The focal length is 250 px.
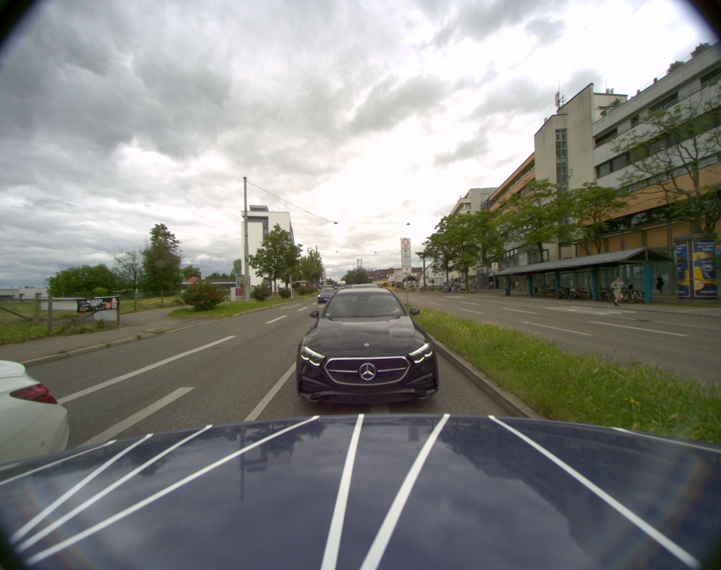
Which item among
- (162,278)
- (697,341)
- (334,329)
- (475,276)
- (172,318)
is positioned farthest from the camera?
(475,276)

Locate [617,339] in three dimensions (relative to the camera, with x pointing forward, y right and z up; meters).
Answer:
(7.74, 7.80, -1.59)

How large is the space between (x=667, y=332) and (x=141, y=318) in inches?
932

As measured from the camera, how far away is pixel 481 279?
59.0m

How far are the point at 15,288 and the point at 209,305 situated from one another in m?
61.9

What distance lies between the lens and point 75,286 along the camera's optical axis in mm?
37056

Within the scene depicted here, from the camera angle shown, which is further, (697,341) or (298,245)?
(298,245)

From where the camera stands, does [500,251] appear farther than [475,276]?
No

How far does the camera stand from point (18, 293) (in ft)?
131

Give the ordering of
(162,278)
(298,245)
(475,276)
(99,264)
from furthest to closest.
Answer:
(475,276) > (162,278) > (99,264) > (298,245)

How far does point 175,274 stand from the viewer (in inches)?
1906

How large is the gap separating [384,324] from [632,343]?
786 centimetres

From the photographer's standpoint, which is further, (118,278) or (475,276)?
(475,276)

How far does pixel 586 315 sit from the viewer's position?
14.1 meters

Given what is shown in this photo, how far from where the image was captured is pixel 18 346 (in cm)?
726

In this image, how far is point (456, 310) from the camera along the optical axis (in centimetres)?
1655

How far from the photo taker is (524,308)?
59.4ft

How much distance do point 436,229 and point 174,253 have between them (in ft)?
176

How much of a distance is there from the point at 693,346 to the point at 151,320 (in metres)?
21.3

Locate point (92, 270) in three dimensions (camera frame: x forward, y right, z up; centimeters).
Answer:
(3792, -4035, 261)

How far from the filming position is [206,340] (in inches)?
333

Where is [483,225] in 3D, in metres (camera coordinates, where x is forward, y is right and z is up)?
(39.11, 18.80, 9.57)

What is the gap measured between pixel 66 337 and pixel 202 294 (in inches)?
272
